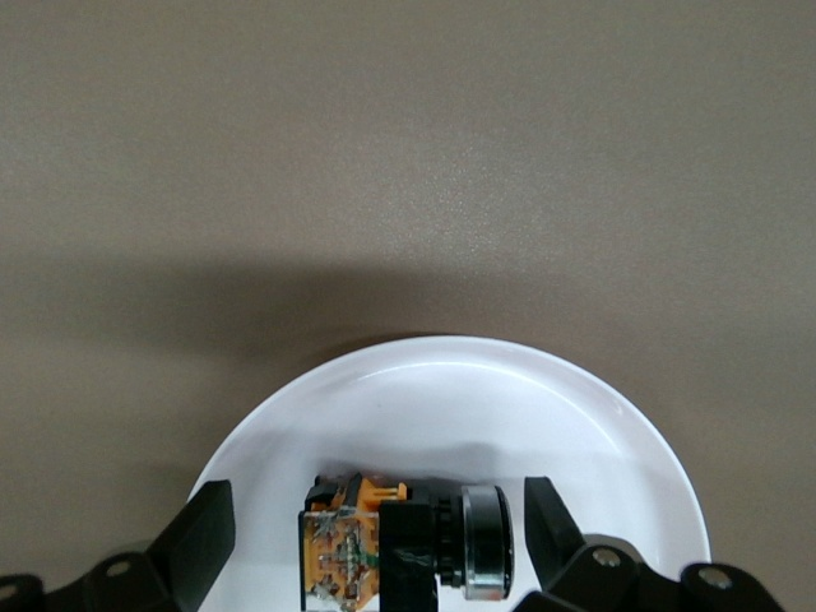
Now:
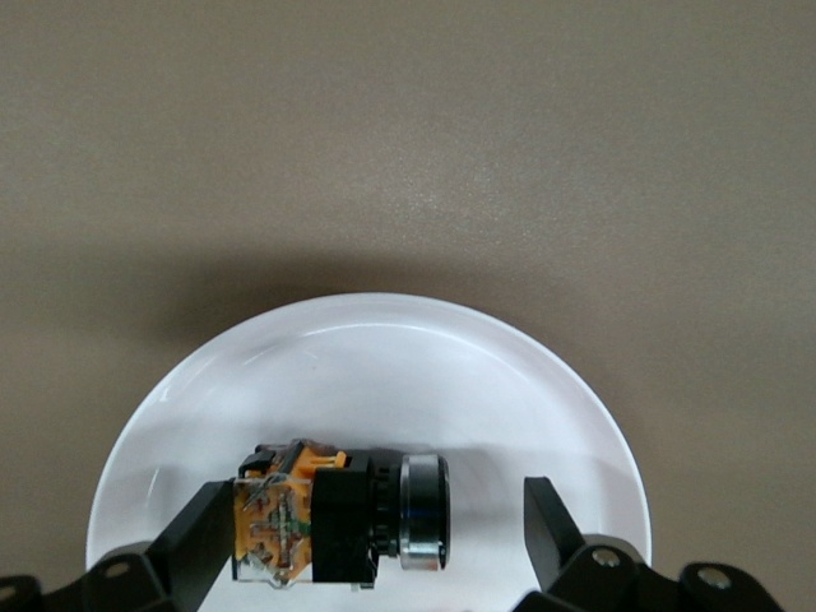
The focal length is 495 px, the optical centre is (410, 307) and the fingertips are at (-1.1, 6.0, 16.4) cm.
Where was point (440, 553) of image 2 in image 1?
[505, 584]
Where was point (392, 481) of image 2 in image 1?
[454, 513]
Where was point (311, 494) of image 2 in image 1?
[379, 527]
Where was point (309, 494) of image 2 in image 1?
[376, 527]
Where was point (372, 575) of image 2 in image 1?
[436, 606]
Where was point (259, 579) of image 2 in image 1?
[326, 610]
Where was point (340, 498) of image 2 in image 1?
[406, 531]
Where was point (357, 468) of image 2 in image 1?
[420, 500]
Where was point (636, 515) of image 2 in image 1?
[693, 524]
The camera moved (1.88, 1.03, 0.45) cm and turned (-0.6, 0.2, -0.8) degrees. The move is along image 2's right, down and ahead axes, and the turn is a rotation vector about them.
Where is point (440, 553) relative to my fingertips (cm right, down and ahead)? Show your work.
In image 1: (505, 584)
Lens distortion: small
Corrected for the turn = (505, 584) rotated by (0.6, -0.2, 0.8) degrees = (499, 578)
Shift in x = 499 - 440 = 59 px
Pixels from centre = 499 - 410 = 89 px
Depth = (focal length * move right - pixels from centre * move ahead) / shift = (495 * 1.88 - 89 * 0.45) / 59 = (930.6 - 40.05) / 59 = 890.55 / 59 = 15.1 cm
Right of the camera = (x - centre x) * depth / focal length = (440 - 410) * 15.1 / 495 = 0.9 cm
Down from the camera = (y - centre y) * depth / focal length = (553 - 307) * 15.1 / 495 = 7.5 cm
Offset = (right, down, depth) - fingertips = (0.9, 7.5, 15.1) - (-1.1, 6.0, 16.4) = (2.0, 1.5, -1.3) cm
If I closed now, would that point be between the fingertips? maybe
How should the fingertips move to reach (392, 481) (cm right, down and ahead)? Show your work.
In image 1: (454, 513)
Lens distortion: small
Corrected for the turn = (454, 513) rotated by (0.6, -0.2, 0.8) degrees = (449, 507)
Shift in x = 449 - 392 = 57 px
Pixels from centre = 449 - 410 = 39 px
Depth = (focal length * move right - pixels from centre * move ahead) / shift = (495 * 1.88 - 39 * 0.45) / 57 = (930.6 - 17.55) / 57 = 913.05 / 57 = 16.0 cm
Right of the camera = (x - centre x) * depth / focal length = (392 - 410) * 16.0 / 495 = -0.6 cm
Down from the camera = (y - centre y) * depth / focal length = (481 - 307) * 16.0 / 495 = 5.6 cm
Offset = (right, down, depth) - fingertips = (-0.6, 5.6, 16.0) - (-1.1, 6.0, 16.4) = (0.5, -0.4, -0.4) cm
If I closed now, would that point be between the fingertips? yes
